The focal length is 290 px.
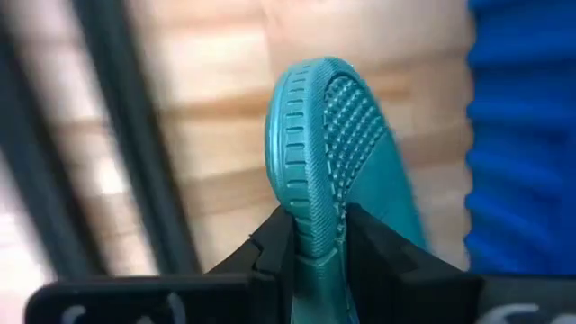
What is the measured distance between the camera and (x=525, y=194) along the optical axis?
0.148 metres

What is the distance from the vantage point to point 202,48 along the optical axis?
0.151 m

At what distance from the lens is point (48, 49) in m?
0.142

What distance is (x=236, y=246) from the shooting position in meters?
0.182

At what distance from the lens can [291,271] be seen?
81 millimetres

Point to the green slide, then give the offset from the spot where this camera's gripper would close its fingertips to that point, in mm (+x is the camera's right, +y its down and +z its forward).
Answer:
(328,154), offset (3, -23, -11)

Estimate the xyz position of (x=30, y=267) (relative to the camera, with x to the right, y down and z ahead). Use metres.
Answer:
(-0.151, 0.060, 0.167)

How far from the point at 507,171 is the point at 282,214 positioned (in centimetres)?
13.5

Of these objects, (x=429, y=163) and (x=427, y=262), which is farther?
(x=429, y=163)

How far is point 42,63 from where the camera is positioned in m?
0.143

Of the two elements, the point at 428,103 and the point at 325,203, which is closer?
the point at 325,203

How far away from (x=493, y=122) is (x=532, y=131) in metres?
0.024

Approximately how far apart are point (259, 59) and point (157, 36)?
53mm

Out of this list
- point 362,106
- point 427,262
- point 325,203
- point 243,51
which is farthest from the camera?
point 243,51

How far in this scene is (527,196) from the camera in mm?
147

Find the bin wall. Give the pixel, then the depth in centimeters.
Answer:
(521, 135), 14.7 centimeters

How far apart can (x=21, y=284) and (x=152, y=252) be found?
0.078 metres

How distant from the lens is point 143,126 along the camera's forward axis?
0.497 feet

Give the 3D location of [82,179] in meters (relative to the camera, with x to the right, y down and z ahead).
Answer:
(-0.116, 0.008, 0.160)
